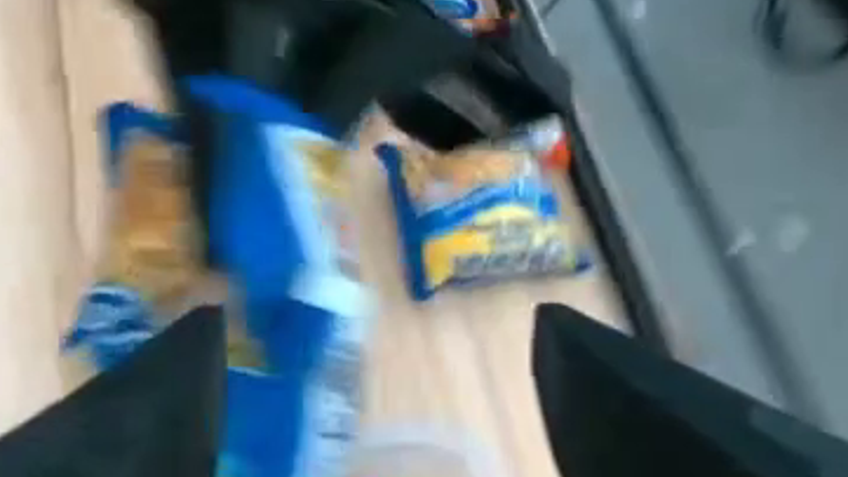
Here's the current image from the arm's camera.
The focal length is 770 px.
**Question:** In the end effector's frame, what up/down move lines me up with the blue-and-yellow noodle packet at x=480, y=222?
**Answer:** You'd move 14 centimeters down.

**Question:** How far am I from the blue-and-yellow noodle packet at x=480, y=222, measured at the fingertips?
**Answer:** About 44 centimeters straight-line.

